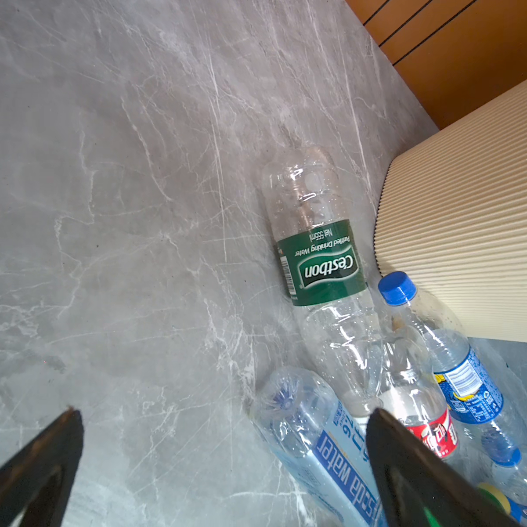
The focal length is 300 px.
Q1. In standard image pixel coordinates, would the check x(the blue-capped bottle seen at (495, 427)) > x(the green label seen at (319, 260)) pass?
A1. Yes.

Q2. A person stands opposite the camera, facing it. Is 'reach left from the green label seen at (319, 260)' the right advice for getting the blue-capped bottle seen at (495, 427)?
A2. Yes.

